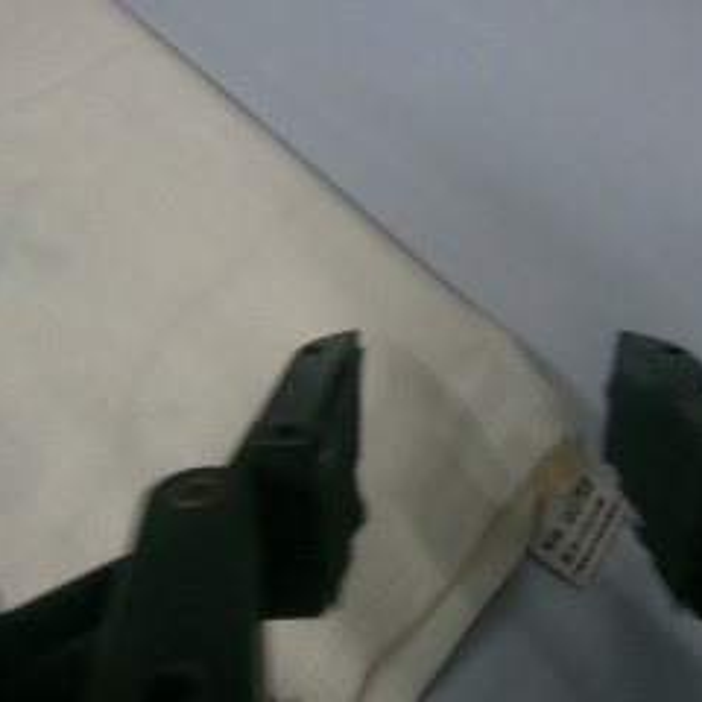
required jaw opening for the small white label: 1.3 cm
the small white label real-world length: 2.0 cm
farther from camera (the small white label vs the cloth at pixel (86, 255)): The cloth
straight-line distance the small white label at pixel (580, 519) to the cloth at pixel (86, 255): 12.4 cm
